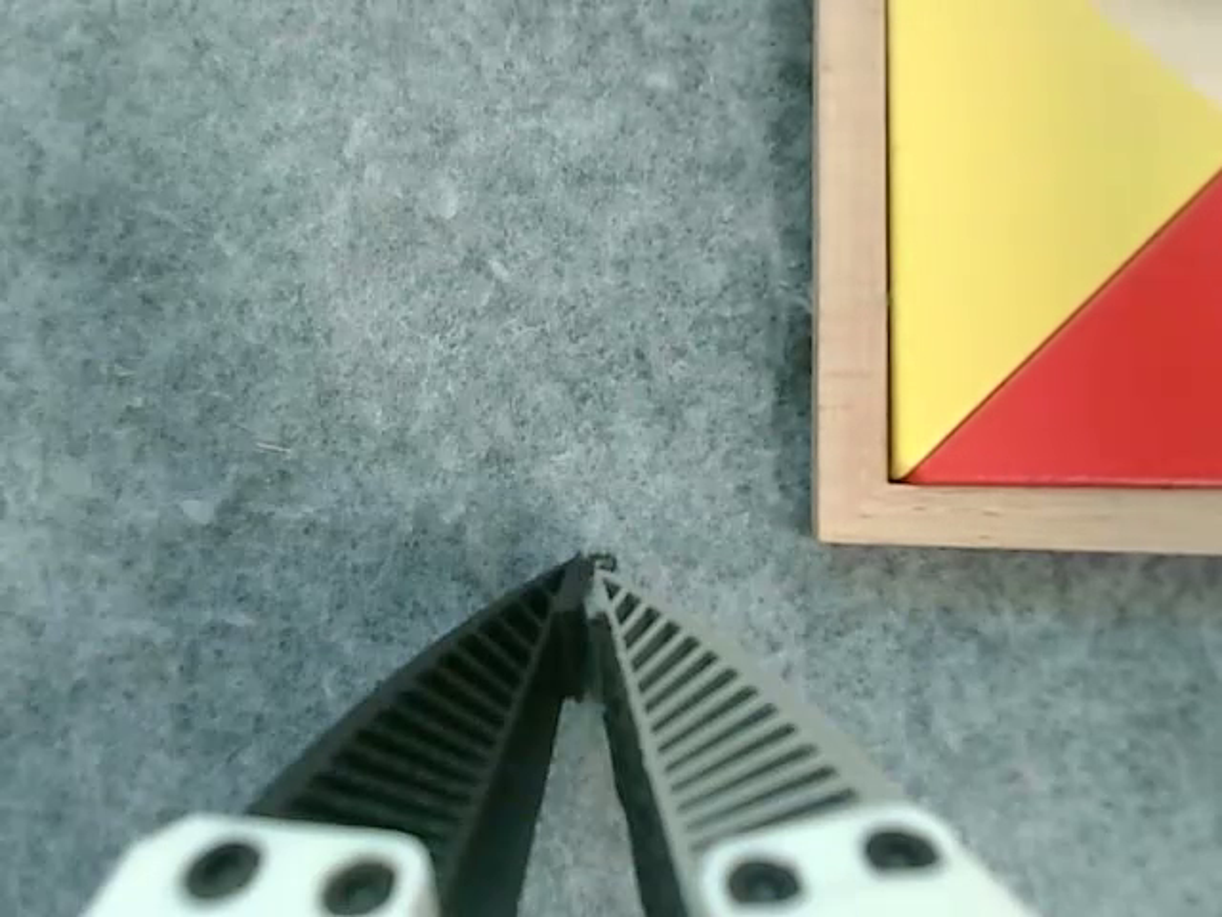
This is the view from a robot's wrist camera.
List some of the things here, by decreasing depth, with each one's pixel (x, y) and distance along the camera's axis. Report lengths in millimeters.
yellow triangle block: [1035, 146], 124 mm
wooden puzzle tray: [1020, 201], 124 mm
red triangle block: [1129, 390], 119 mm

